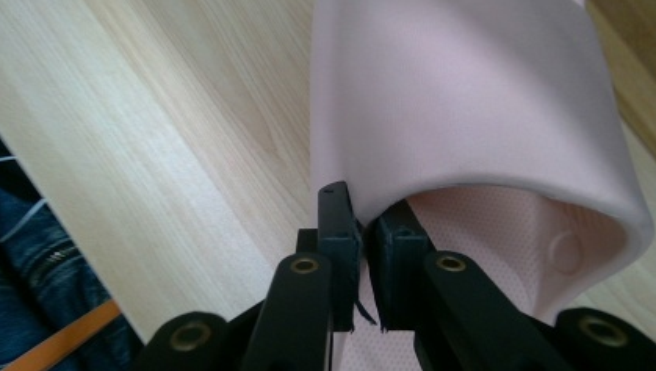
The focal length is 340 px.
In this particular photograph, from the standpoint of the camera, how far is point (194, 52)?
200mm

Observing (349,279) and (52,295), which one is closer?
(349,279)

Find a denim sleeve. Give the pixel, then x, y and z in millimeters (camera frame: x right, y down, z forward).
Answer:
[28, 271], at (-185, 53, 209)

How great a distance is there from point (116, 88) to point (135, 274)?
108 mm

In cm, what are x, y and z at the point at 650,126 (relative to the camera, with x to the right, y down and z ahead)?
(18.9, -3.5, 19.8)

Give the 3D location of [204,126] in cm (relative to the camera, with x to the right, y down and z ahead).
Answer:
(-7.2, -3.4, 19.7)

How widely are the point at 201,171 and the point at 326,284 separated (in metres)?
0.15

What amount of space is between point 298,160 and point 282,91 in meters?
0.04

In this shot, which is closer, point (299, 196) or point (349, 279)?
point (349, 279)

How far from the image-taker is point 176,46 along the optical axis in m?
0.20

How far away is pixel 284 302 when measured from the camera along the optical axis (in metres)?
0.06

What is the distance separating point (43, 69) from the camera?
197 mm

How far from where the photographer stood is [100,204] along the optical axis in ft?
0.63

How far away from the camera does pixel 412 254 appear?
0.08m

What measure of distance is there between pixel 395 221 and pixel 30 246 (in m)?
0.24

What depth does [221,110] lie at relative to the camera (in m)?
0.20

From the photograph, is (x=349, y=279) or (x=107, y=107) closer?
(x=349, y=279)

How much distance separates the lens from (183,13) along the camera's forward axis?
0.20 metres
